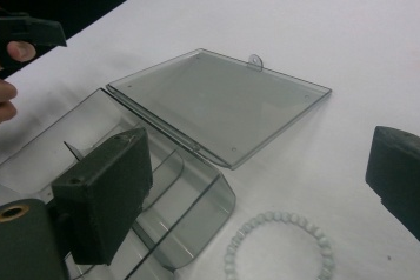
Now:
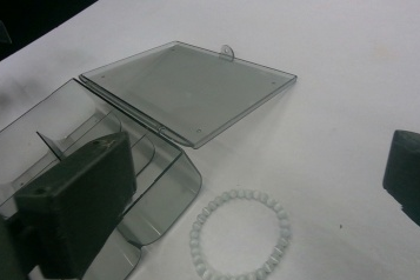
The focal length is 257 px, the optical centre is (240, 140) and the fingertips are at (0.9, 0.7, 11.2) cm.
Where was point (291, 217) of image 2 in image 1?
[333, 244]
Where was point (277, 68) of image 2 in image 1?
[309, 81]
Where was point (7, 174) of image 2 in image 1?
[34, 183]
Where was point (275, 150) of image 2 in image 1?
[312, 169]
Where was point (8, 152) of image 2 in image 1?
[36, 161]
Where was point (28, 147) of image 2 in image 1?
[55, 156]
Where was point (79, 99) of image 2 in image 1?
[106, 109]
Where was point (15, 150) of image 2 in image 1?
[43, 158]
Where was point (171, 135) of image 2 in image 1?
[206, 155]
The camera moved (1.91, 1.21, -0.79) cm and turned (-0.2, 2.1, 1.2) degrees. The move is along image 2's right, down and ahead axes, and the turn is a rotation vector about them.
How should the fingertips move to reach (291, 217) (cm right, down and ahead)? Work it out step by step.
Match in image 1: (333, 244)
Lens distortion: small
With the camera's turn undone = (333, 244) rotated by (0.2, -2.1, -1.2) degrees = (324, 240)
Parallax in x = 324 - 291 = 33 px
Pixels from centre = 324 - 240 = 84 px
Depth = (focal length * move right - pixels from centre * move ahead) / parallax = (257 * 1.91 - 84 * (-0.79)) / 33 = (490.87 - (-66.36)) / 33 = 557.23 / 33 = 16.9 cm
Right of the camera = (x - centre x) * depth / focal length = (291 - 240) * 16.9 / 257 = 3.4 cm
Down from the camera = (y - centre y) * depth / focal length = (217 - 140) * 16.9 / 257 = 5.1 cm
Offset = (right, down, depth) - fingertips = (3.4, 5.1, 16.9) - (0.9, 0.7, 11.2) = (2.5, 4.4, 5.7) cm
If I closed now, would that point be between the fingertips? no
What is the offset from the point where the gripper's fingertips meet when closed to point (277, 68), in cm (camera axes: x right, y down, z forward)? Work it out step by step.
Match in image 1: (309, 81)
Lens distortion: small
With the camera's turn undone = (309, 81) rotated by (0.2, -2.1, -1.2) degrees = (298, 79)
Parallax in x = 298 - 277 = 21 px
Pixels from centre = 298 - 240 = 58 px
Depth = (focal length * move right - pixels from centre * move ahead) / parallax = (257 * 1.91 - 58 * (-0.79)) / 21 = (490.87 - (-45.82)) / 21 = 536.69 / 21 = 25.6 cm
Right of the camera = (x - centre x) * depth / focal length = (277 - 240) * 25.6 / 257 = 3.7 cm
Down from the camera = (y - centre y) * depth / focal length = (68 - 140) * 25.6 / 257 = -7.2 cm
Offset = (right, down, depth) - fingertips = (3.7, -7.2, 25.6) - (0.9, 0.7, 11.2) = (2.8, -7.9, 14.4) cm
If I closed now, would that point be between the fingertips? no
